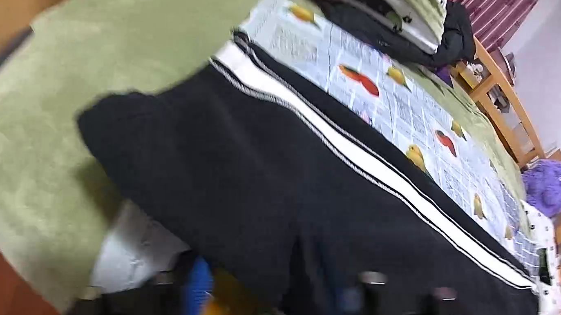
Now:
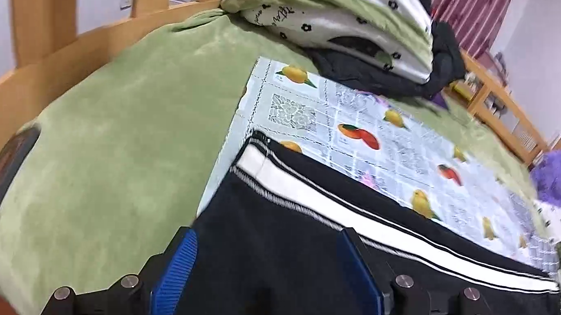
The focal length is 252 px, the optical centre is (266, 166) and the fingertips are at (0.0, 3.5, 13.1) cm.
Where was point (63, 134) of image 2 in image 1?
[54, 32]
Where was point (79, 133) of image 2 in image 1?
[70, 32]
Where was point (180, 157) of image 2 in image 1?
[170, 59]
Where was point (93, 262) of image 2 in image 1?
[59, 146]
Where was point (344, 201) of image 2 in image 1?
[330, 120]
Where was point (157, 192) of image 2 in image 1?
[140, 86]
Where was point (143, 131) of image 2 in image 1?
[137, 35]
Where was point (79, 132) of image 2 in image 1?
[70, 32]
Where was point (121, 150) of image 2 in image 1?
[111, 48]
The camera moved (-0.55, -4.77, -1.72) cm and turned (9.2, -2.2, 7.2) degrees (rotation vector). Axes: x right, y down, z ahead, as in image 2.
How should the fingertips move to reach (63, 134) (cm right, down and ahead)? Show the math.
In image 1: (54, 32)
Lens distortion: too large to triangulate
Estimated depth ≈ 21.0 cm
Right of the camera ≈ -22.4 cm
Down from the camera ≈ -3.5 cm
Offset = (right, down, depth) − fingertips = (-22.4, -3.5, 21.0) − (0.0, 3.5, 13.1) = (-22.4, -7.0, 7.9) cm
Is that point where the fingertips would close? no
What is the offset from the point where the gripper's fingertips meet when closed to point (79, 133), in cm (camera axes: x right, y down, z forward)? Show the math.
In image 1: (70, 32)
Lens distortion: too large to triangulate
Estimated depth ≈ 22.1 cm
Right of the camera ≈ -20.7 cm
Down from the camera ≈ -3.7 cm
Offset = (right, down, depth) − fingertips = (-20.7, -3.7, 22.1) − (0.0, 3.5, 13.1) = (-20.7, -7.2, 9.0) cm
Is that point where the fingertips would close? no
